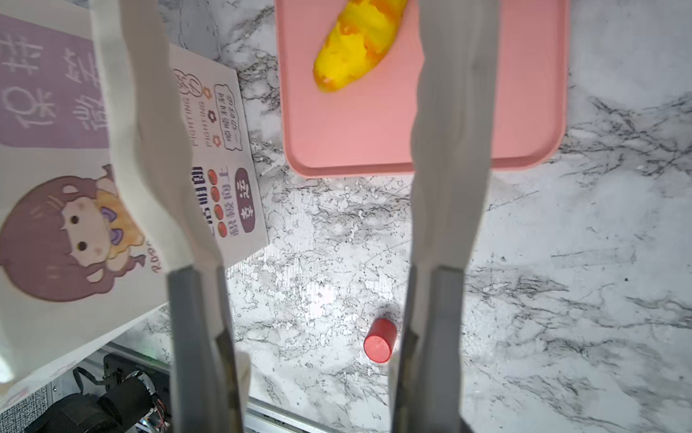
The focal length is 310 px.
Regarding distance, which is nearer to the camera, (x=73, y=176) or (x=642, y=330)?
(x=73, y=176)

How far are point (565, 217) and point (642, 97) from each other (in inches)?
4.07

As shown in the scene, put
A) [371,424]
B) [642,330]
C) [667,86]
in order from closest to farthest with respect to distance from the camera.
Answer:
[667,86]
[642,330]
[371,424]

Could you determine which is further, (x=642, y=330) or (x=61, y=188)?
(x=642, y=330)

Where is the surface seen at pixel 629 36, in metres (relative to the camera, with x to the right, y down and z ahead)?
(0.224, -0.135, 0.262)

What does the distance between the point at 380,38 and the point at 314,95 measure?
9.4 cm

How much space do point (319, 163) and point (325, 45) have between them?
0.380ft

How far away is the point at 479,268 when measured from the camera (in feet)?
1.06

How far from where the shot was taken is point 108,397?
1.501 ft

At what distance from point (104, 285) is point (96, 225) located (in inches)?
1.48

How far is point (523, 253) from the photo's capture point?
12.20 inches

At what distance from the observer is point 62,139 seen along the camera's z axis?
17.9 cm

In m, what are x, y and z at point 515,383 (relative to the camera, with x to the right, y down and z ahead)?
(0.164, 0.152, 0.330)

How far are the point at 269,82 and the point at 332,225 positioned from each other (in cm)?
17.9

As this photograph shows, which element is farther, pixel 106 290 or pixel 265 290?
pixel 265 290

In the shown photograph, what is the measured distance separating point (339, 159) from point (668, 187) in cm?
27.8

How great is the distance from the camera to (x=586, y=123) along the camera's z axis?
0.917 ft

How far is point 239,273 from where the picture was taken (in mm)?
420

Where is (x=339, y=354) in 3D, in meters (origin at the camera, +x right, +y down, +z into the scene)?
(-0.011, 0.155, 0.388)

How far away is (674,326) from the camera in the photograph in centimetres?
28.5

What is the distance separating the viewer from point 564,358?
0.31 m

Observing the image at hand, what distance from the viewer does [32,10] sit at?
169 mm

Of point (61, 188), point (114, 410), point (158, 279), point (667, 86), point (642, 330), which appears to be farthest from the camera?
point (114, 410)
